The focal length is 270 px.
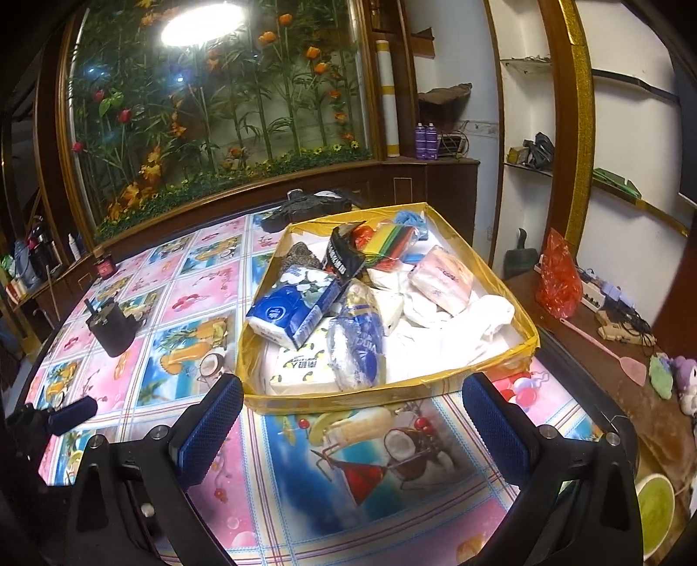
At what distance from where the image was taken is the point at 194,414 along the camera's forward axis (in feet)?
0.242

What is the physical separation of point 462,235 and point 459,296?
160.8cm

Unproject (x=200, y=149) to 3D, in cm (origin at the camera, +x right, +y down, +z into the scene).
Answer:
(-79.6, -78.0, 106.9)

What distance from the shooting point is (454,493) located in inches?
5.08

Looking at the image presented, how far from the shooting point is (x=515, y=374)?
183mm

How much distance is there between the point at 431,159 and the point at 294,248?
1.330 meters

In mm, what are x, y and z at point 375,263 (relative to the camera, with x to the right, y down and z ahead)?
(24, -38, 283)

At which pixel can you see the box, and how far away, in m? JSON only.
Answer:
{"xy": [349, 397], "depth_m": 0.165}

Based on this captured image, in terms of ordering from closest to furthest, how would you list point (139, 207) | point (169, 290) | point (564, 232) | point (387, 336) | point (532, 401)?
point (532, 401), point (387, 336), point (169, 290), point (564, 232), point (139, 207)

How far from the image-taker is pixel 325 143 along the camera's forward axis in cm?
130.5

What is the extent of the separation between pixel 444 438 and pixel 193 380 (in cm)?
23.4

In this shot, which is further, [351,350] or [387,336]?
[387,336]

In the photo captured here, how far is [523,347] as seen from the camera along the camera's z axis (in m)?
0.157

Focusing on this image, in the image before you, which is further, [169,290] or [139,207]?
[139,207]

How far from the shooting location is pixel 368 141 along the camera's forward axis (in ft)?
4.361

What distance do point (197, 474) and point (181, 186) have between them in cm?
153.2

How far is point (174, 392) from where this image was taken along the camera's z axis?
0.707 ft

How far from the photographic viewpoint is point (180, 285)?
392 mm
